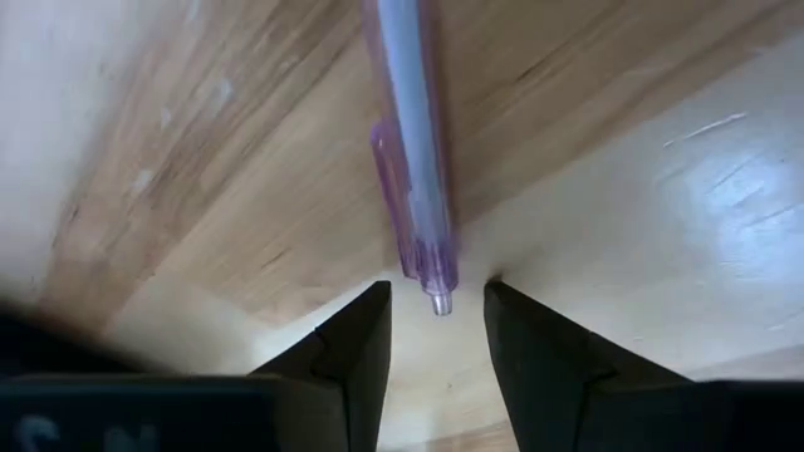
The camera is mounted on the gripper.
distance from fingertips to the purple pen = 5 centimeters.
